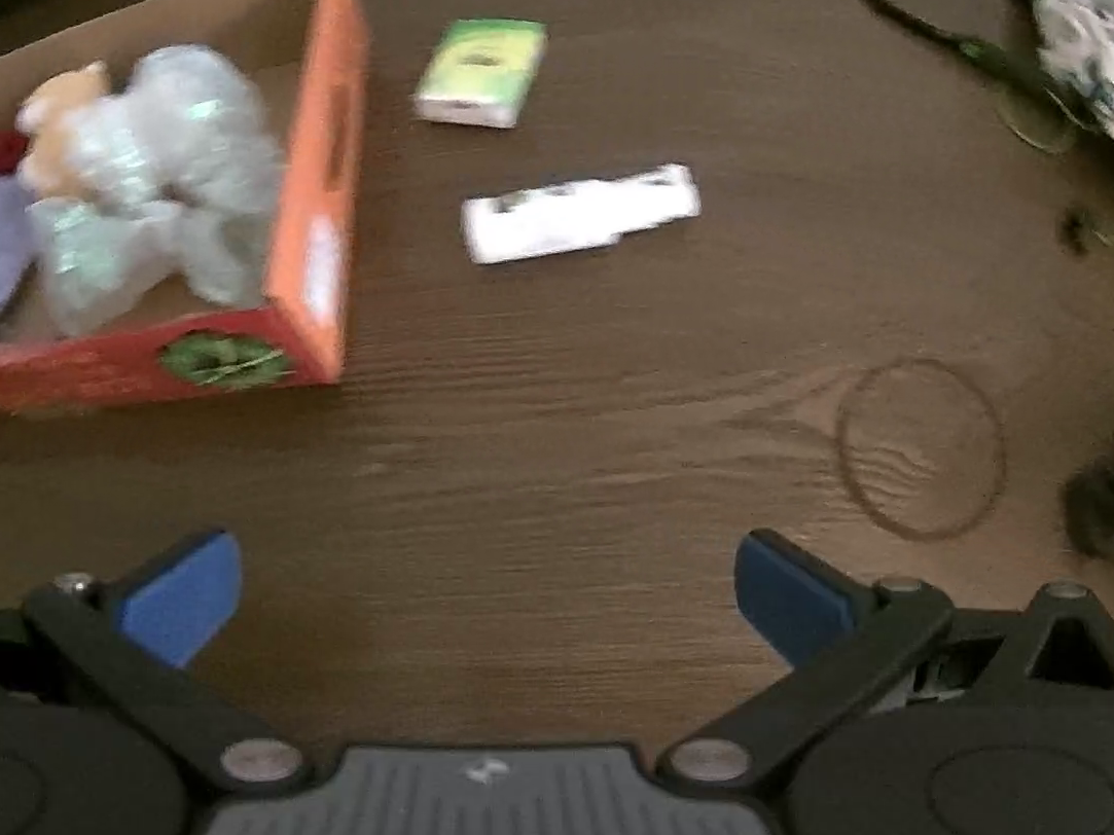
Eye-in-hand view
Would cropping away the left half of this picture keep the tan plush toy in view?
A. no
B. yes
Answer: A
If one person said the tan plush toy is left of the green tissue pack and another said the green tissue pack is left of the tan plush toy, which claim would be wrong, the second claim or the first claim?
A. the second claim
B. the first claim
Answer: A
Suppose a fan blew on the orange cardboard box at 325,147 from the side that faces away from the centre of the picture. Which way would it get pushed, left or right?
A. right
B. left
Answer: A
